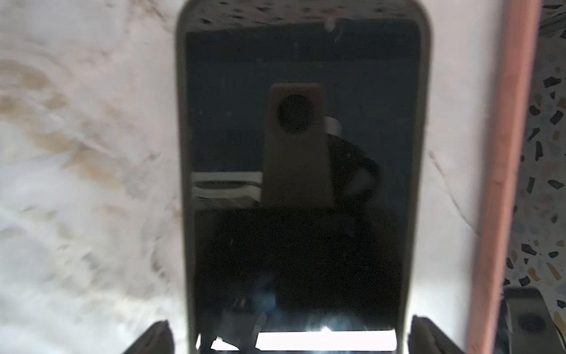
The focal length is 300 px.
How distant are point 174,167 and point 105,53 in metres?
0.040

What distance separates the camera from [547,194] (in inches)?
3.48

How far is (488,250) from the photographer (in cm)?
9.7

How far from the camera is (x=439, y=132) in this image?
0.096m

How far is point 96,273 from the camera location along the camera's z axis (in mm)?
110

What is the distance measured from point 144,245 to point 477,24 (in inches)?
5.13

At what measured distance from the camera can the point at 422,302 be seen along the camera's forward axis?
0.107 m

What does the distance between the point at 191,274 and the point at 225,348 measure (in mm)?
28

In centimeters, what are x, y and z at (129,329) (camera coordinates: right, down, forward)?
(-5.7, 5.3, 11.4)

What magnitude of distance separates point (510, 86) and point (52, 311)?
6.75 inches

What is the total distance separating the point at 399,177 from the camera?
0.097 metres

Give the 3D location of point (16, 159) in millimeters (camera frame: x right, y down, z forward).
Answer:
(-90, -6, 104)

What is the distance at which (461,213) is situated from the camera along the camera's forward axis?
10.1 cm

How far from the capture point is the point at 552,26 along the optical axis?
3.13 inches

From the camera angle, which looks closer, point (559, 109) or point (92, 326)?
point (559, 109)

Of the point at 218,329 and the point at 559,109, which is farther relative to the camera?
the point at 218,329

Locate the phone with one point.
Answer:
[301, 148]
